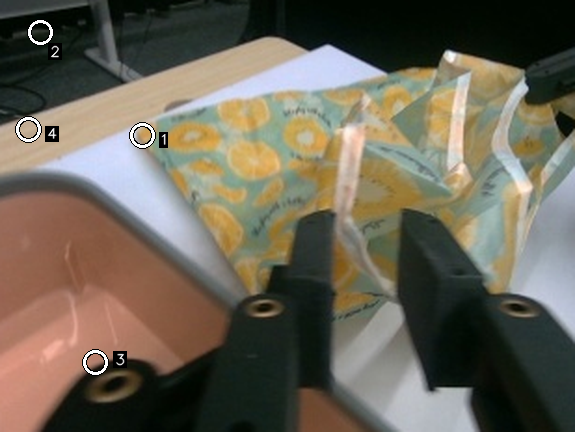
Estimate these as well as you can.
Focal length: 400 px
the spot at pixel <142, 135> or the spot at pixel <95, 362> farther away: The spot at pixel <142, 135>
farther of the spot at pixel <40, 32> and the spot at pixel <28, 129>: The spot at pixel <40, 32>
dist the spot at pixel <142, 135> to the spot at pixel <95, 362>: 207 mm
